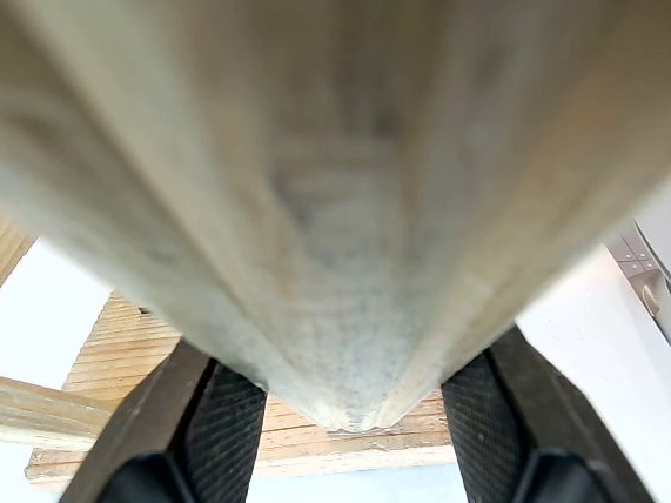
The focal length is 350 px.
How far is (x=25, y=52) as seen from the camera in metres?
0.033

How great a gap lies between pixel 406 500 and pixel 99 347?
0.212m

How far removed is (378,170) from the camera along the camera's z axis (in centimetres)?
3.8

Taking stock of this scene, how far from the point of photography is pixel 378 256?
0.152ft

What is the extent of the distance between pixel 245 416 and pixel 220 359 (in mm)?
15

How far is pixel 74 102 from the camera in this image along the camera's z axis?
0.035 meters

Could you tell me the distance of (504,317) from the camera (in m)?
0.061

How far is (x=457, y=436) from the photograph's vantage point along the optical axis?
0.075m

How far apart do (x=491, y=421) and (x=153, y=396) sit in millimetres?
59

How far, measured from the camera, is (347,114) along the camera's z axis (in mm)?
35

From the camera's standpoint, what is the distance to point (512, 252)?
0.158 ft

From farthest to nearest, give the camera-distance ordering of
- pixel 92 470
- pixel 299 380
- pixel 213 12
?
pixel 299 380, pixel 92 470, pixel 213 12

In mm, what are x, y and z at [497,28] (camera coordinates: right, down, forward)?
(14, -19, 31)

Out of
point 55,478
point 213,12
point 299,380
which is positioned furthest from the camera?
point 55,478

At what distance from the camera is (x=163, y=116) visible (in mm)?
36

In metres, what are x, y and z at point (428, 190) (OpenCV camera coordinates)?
(0.010, -0.007, 0.040)

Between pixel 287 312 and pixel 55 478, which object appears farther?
pixel 55 478

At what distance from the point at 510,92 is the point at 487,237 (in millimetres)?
18

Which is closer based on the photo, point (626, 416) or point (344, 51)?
point (344, 51)

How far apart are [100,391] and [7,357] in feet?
0.548

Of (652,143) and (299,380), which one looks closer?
(652,143)

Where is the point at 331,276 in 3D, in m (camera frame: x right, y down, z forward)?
(0.000, 0.004, 0.049)

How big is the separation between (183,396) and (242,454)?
2.3 cm
